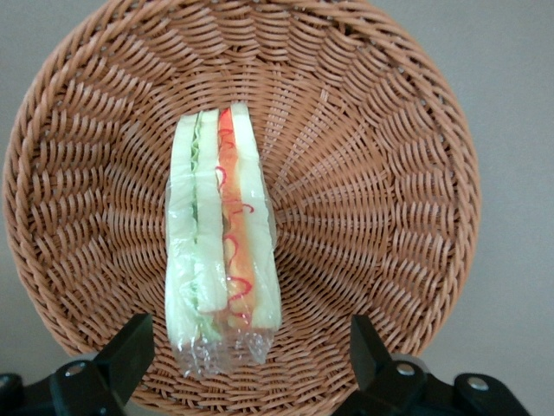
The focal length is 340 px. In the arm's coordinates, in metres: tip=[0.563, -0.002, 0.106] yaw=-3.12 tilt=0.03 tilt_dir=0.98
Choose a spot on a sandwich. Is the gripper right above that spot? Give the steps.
Sandwich: at (224, 247)
Going straight down, the gripper lands at: (254, 320)
Gap right in the picture ≈ -0.013 m
Gap up in the picture ≈ 0.036 m
Picture right, in the arm's axes = (cos(yaw), sin(yaw)) = (cos(-3.12), sin(-3.12)) = (-1.000, -0.022)
Picture up, in the arm's axes = (-sin(yaw), cos(yaw)) = (0.022, -1.000)
Move = gap right · picture right + gap up · picture up = -0.013 · (-1.000, -0.022) + 0.036 · (0.022, -1.000) = (0.014, -0.036) m
Goal = tip + move = (0.563, -0.002) + (0.014, -0.036) = (0.577, -0.038) m
Distance to move = √(0.014² + (-0.036)²) = 0.039 m
Lined up (within 0.02 m)? 0.039 ≥ 0.02, so no
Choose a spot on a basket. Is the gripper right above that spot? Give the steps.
Basket: at (381, 182)
Going straight down, the gripper lands at: (254, 320)
Gap right in the picture ≈ 0.086 m
Gap up in the picture ≈ 0.056 m
Picture right, in the arm's axes = (cos(yaw), sin(yaw)) = (cos(-3.12), sin(-3.12)) = (-1.000, -0.022)
Picture up, in the arm's axes = (-sin(yaw), cos(yaw)) = (0.022, -1.000)
Move = gap right · picture right + gap up · picture up = 0.086 · (-1.000, -0.022) + 0.056 · (0.022, -1.000) = (-0.085, -0.058) m
Goal = tip + move = (0.563, -0.002) + (-0.085, -0.058) = (0.478, -0.060) m
Distance to move = √((-0.085)² + (-0.058)²) = 0.103 m
Lined up (within 0.02 m)? 0.103 ≥ 0.02, so no
